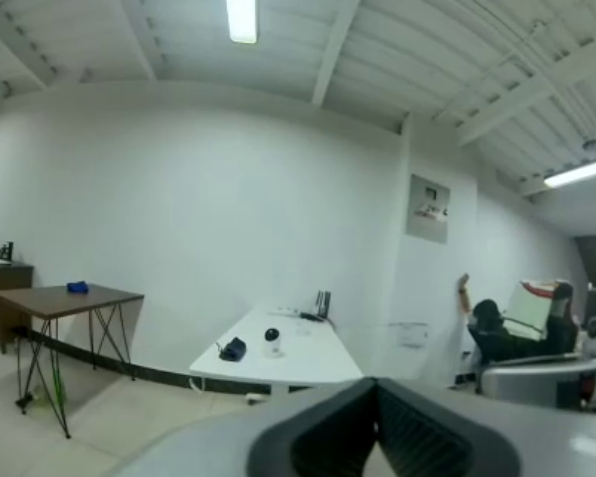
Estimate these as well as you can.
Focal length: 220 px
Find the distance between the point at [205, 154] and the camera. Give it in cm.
187.5 cm.

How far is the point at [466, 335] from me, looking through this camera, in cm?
167.1 cm.

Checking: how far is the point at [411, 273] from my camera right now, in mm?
1641 mm.

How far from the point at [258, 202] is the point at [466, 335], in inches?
92.9 in.

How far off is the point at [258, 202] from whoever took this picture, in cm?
185.9 cm.

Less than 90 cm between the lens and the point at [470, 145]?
No.

